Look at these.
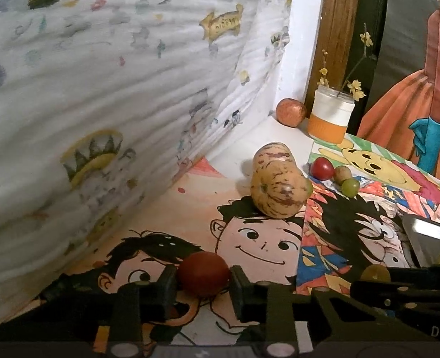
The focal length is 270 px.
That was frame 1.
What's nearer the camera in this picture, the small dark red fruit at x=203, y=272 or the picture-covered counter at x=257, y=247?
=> The small dark red fruit
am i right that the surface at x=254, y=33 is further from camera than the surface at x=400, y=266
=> Yes
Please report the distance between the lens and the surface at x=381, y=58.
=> 64.0 centimeters
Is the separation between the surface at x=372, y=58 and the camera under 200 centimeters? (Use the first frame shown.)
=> Yes
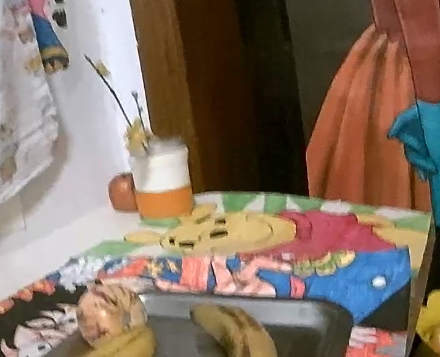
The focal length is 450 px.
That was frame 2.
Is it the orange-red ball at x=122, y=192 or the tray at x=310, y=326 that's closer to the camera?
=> The tray
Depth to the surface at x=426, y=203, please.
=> 78.5 centimeters
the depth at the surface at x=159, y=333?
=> 34.9 centimeters
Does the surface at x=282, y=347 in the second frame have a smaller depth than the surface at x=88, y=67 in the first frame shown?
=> No
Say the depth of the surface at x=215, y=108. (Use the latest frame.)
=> 78.0 centimeters
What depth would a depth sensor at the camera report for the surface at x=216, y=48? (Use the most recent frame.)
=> 78.8 centimeters
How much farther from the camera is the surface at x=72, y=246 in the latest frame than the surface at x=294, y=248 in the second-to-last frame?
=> 36.4 centimeters
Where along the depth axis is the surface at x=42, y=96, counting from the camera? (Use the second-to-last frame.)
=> 7.8 centimeters
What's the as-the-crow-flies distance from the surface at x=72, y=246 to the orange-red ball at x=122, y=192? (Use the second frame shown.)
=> 14.7 centimeters
